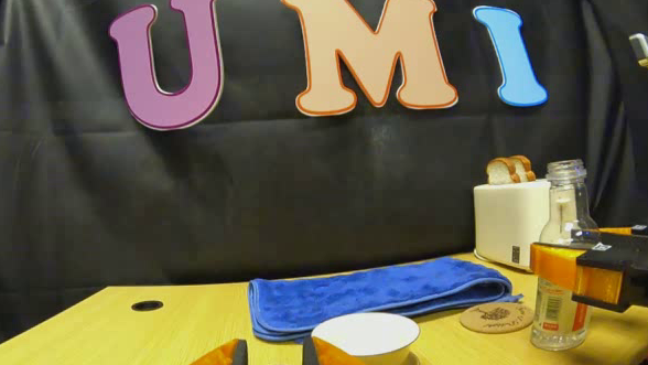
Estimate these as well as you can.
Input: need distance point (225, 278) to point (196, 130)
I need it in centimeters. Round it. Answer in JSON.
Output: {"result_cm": 33}
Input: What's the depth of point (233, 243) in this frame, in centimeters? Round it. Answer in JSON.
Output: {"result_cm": 64}
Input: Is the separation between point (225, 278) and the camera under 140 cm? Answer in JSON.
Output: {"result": true}
